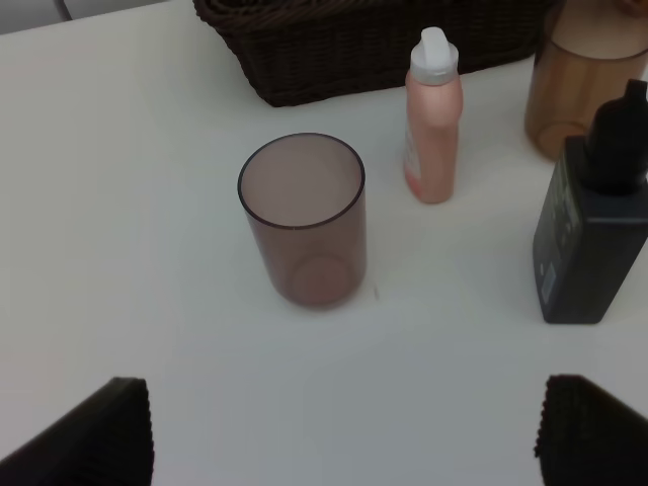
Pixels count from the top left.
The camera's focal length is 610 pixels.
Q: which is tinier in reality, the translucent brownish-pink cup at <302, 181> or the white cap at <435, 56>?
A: The white cap
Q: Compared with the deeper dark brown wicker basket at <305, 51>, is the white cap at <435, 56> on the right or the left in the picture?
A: Right
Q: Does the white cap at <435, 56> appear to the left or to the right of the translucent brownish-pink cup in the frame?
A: Right
